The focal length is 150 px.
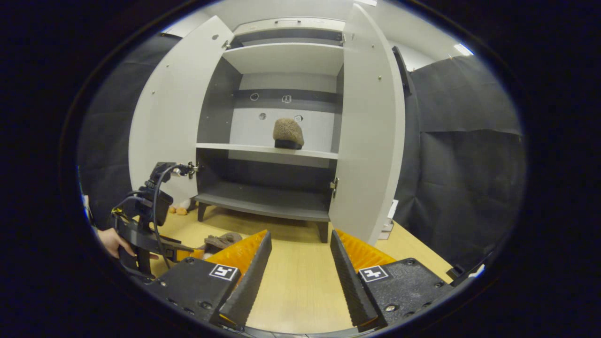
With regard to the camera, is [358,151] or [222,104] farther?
[222,104]

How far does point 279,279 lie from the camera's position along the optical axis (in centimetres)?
27.1

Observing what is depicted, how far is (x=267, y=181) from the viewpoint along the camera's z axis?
26.46 inches

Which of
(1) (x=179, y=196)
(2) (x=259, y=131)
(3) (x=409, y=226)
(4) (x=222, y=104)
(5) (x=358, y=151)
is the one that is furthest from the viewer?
(3) (x=409, y=226)

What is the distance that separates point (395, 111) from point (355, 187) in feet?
0.523

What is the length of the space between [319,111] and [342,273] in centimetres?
66.2

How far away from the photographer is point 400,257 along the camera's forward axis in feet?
1.162

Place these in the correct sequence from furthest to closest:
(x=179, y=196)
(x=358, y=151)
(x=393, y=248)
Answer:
(x=393, y=248), (x=179, y=196), (x=358, y=151)

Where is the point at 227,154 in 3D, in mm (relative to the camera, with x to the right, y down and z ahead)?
(-348, -97, 647)

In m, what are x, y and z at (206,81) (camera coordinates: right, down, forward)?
(-0.327, -0.356, 0.346)

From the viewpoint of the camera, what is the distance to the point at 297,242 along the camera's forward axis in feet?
1.427

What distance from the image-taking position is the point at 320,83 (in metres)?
0.581

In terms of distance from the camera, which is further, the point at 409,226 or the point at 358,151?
the point at 409,226

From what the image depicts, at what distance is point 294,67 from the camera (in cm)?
52.3

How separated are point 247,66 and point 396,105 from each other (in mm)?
695

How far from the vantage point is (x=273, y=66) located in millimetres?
516

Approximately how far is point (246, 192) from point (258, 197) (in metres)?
0.066

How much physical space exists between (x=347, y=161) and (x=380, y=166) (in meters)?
0.134

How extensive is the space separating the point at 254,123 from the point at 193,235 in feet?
1.923

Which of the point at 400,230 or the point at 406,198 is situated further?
the point at 406,198

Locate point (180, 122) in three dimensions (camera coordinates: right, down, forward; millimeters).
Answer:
(-345, -163, 297)

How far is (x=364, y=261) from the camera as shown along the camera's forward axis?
0.279ft

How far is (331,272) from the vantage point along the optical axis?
0.303m
